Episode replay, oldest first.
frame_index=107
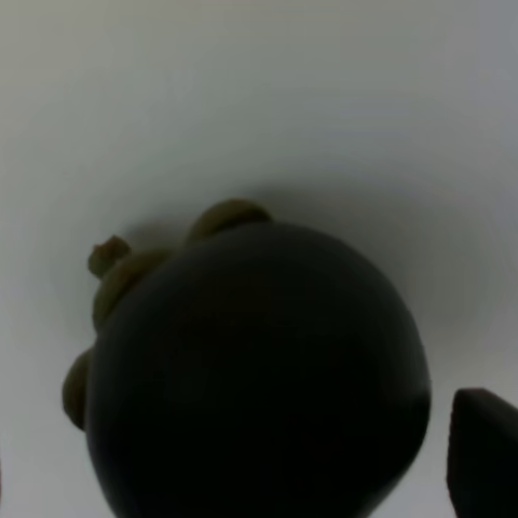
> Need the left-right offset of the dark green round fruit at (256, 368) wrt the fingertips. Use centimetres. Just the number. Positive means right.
0.4
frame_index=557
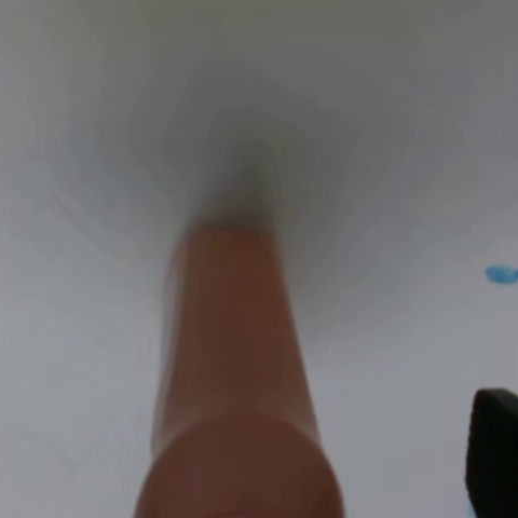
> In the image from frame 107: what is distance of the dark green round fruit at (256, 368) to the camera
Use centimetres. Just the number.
10.8
